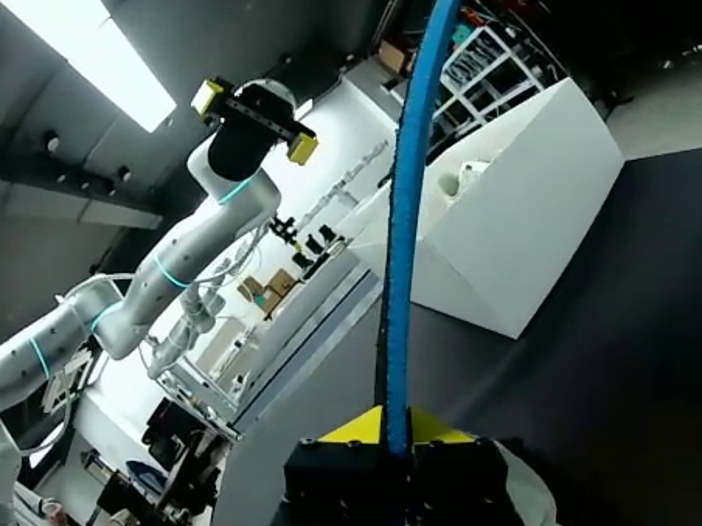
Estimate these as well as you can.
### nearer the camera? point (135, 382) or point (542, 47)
point (542, 47)

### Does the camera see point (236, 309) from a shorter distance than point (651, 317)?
Nope

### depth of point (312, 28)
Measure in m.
3.94

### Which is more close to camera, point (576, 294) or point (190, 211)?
point (576, 294)

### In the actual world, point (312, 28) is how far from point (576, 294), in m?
5.18

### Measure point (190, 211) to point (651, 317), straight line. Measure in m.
5.10

